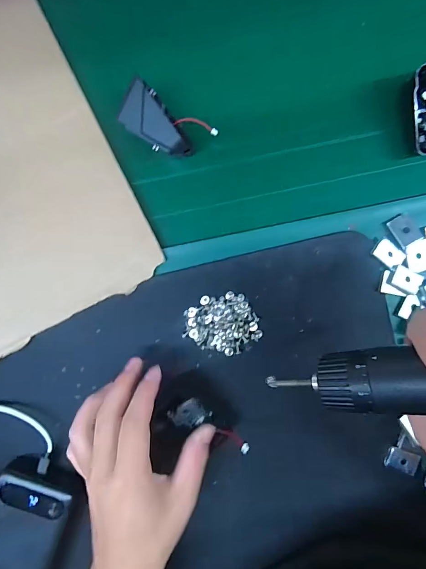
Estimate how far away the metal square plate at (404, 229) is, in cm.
29.9
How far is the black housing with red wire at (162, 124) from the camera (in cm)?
28.2
